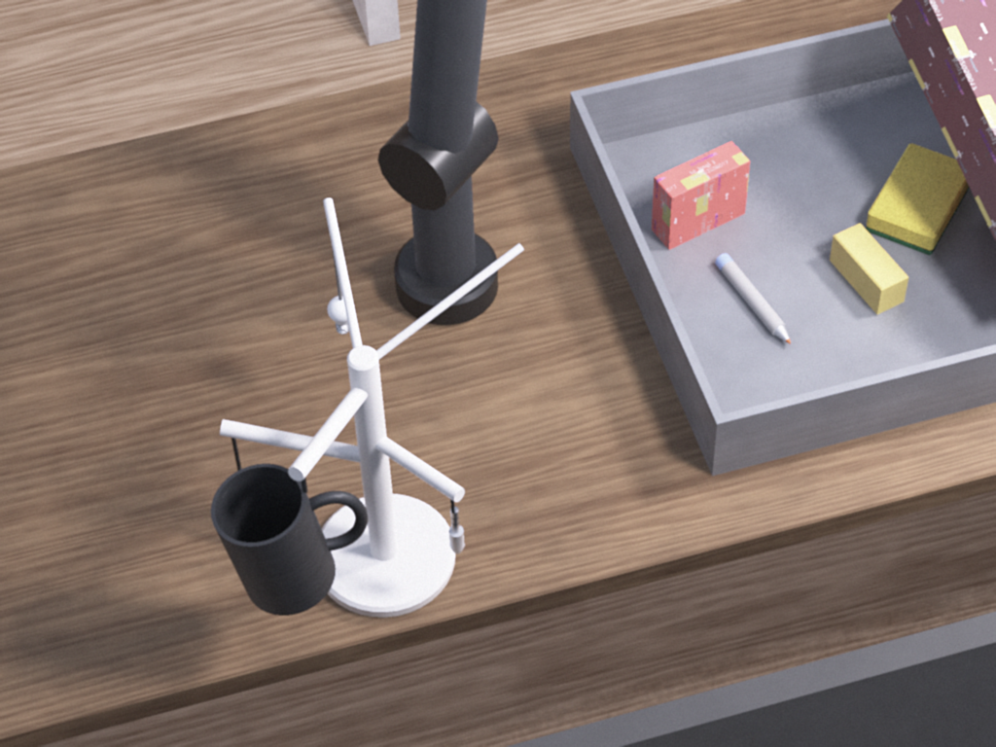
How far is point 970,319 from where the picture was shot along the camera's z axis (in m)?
2.02

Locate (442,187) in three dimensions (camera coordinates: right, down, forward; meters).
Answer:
(-0.046, -0.154, 1.876)

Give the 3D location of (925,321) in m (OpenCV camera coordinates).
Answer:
(0.381, -0.046, 2.018)

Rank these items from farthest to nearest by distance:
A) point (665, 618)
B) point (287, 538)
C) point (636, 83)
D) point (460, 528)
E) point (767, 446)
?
point (665, 618)
point (636, 83)
point (767, 446)
point (460, 528)
point (287, 538)

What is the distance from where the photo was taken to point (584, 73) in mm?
2220

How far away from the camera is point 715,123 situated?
217.1cm

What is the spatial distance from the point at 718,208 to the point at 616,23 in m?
1.26

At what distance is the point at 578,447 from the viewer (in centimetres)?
194.6

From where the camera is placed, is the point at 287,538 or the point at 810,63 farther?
the point at 810,63

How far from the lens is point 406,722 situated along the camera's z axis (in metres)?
2.59

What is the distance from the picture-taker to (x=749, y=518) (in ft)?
6.22

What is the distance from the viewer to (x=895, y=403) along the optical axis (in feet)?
6.30

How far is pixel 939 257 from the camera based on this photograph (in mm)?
2063

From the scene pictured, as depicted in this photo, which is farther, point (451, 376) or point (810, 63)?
point (810, 63)

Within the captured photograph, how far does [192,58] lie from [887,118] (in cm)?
137.4

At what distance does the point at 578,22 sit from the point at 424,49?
153.7cm

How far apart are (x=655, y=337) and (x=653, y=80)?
0.861 ft
